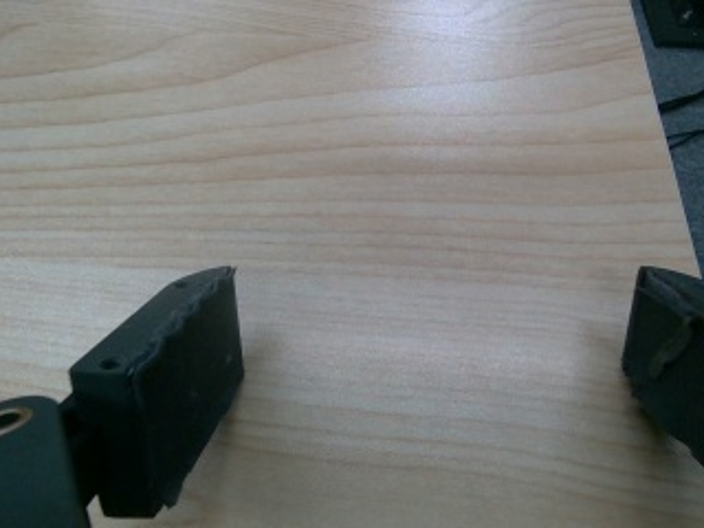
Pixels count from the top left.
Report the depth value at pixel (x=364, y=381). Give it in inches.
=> 4.0 inches
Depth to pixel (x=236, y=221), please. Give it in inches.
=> 4.8 inches
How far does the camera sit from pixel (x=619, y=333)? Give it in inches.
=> 4.0 inches
